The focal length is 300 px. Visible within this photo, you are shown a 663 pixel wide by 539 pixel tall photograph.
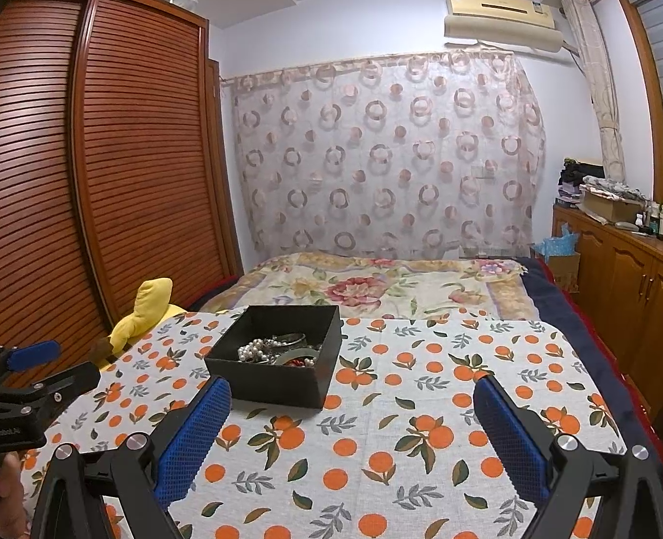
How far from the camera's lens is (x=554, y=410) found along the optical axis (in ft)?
0.717

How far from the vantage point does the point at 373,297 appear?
1163 millimetres

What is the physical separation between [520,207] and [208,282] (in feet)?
6.651

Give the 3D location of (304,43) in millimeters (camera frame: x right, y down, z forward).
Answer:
(-238, -1751, 1825)

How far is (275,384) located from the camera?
0.281 meters

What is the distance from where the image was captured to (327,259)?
154.6 centimetres

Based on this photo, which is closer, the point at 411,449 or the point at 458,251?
the point at 411,449

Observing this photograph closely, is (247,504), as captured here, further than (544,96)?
No

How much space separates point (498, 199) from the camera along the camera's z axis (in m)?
1.842

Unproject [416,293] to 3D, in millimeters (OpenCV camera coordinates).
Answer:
(335, 91, 1153)

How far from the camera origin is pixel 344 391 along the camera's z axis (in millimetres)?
307

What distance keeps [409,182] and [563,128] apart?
1296 millimetres

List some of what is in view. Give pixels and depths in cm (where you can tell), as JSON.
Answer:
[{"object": "yellow plush toy", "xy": [144, 313], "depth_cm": 61.9}, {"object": "orange-print cloth", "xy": [403, 454], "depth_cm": 21.8}, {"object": "black open box", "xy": [276, 361]}]

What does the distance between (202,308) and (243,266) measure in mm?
1372

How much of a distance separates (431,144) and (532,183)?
2.538ft

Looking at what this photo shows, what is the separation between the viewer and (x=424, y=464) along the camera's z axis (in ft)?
0.668

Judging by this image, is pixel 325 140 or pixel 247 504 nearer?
pixel 247 504

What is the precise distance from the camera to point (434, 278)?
1261 mm
